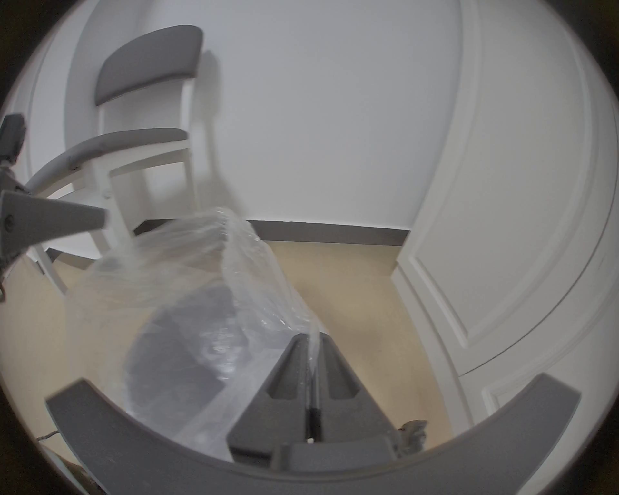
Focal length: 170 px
**what is distance of the point at x=355, y=305 to the camera
In centimeters, please. Number only.**
48.3

**How far do you reckon the point at x=355, y=305 is from the point at x=240, y=125 (centimeters)? Number only.**
66.0

**Which is more close to camera, the point at x=408, y=200 or the point at x=427, y=301?**
point at x=427, y=301

**depth of the point at x=437, y=312
In centimeters, please. Number only.**
33.4

**Please give distance of the point at x=330, y=289 from the point at x=408, y=200. In centimeters, please. Number only.**
49.0

**How far is the point at x=240, y=125 from where the picture was taken (centimeters)? Number only.**
42.6

**how far away is the point at x=330, y=289 from the camera in this shot
In centimeters, please. Number only.**
52.4

**Find the depth of the point at x=160, y=183. In centimeters, please. Number only.**
48.3

